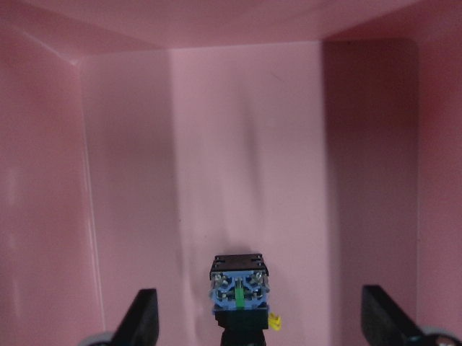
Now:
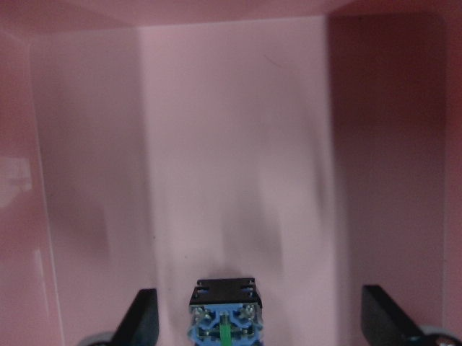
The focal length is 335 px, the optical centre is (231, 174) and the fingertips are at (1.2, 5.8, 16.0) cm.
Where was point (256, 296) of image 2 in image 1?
[264, 266]
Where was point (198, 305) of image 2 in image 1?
[217, 272]
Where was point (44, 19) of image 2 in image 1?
[90, 43]
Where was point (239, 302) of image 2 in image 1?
[250, 269]
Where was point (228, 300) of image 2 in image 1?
[241, 268]
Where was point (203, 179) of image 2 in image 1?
[220, 173]
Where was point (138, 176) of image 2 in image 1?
[167, 171]
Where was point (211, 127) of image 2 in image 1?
[226, 131]
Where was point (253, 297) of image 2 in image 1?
[262, 266]
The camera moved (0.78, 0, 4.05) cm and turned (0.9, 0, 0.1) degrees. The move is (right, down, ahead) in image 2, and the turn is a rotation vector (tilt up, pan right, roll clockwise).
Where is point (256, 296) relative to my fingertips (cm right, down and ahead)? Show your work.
Same point in image 1: (264, 266)
Lens distortion: small
Corrected for the turn = (264, 266) rotated by (-0.9, 0, -0.1) degrees = (264, 272)
Shift in y = 272 - 296 = -24 px
Pixels from centre = 272 - 174 = 98 px
Depth = (focal length × move down - pixels from centre × move ahead) / shift = (335 × 0 - 98 × 4.05) / (-24) = (0 - 396.9) / (-24) = -396.9 / (-24) = 16.5 cm
Right of the camera = (x - centre x) × depth / focal length = (256 - 231) × 16.5 / 335 = 1.2 cm
Down from the camera = (y - centre y) × depth / focal length = (296 - 174) × 16.5 / 335 = 6.0 cm
Offset = (right, down, depth) - fingertips = (1.2, 6.0, 16.5) - (1.2, 5.8, 16.0) = (0.0, 0.2, 0.5) cm
Between the fingers? yes
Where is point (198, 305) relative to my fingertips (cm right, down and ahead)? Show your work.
Same point in image 1: (217, 272)
Lens distortion: small
Corrected for the turn = (217, 272) rotated by (-0.9, 0, -0.1) degrees = (217, 278)
Shift in y = 278 - 305 = -27 px
Pixels from centre = 278 - 174 = 104 px
Depth = (focal length × move down - pixels from centre × move ahead) / shift = (335 × 0 - 104 × 4.05) / (-27) = (0 - 421.2) / (-27) = -421.2 / (-27) = 15.6 cm
Right of the camera = (x - centre x) × depth / focal length = (198 - 231) × 15.6 / 335 = -1.5 cm
Down from the camera = (y - centre y) × depth / focal length = (305 - 174) × 15.6 / 335 = 6.1 cm
Offset = (right, down, depth) - fingertips = (-1.5, 6.1, 15.6) - (1.2, 5.8, 16.0) = (-2.7, 0.3, -0.4) cm
Between the fingers? maybe
